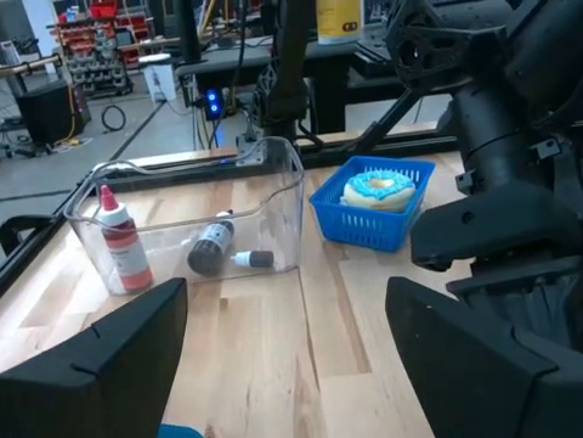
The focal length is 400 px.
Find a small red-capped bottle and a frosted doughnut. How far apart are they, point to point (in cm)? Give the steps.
Small red-capped bottle: pixel (122, 237), depth ≈ 40.6 cm
Frosted doughnut: pixel (378, 190), depth ≈ 44.6 cm
Offset across the image ≈ 28.2 cm
Depth offset = 44.6 - 40.6 = 4.0 cm
Total distance = √(offset across the image² + depth offset²) = √(28.2² + 4.0²) = 28.5 cm
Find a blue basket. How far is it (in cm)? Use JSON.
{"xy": [354, 225], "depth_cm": 44.9}
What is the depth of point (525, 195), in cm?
15.8
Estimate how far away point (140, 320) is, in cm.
7.7
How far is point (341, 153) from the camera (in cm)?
67.7
